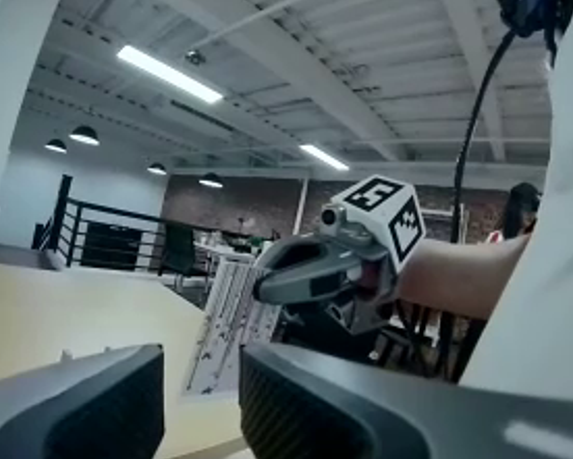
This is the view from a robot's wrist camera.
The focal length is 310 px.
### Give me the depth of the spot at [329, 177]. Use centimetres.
The depth is 476.5 cm.

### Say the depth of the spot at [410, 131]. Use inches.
Looks like 178.3 in.

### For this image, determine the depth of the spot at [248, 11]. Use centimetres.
It's roughly 222.9 cm from the lens.

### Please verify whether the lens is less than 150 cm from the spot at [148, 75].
No

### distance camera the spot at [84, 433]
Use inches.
Estimated at 2.4 in.

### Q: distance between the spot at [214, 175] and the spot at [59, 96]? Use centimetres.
roughly 246.9 cm

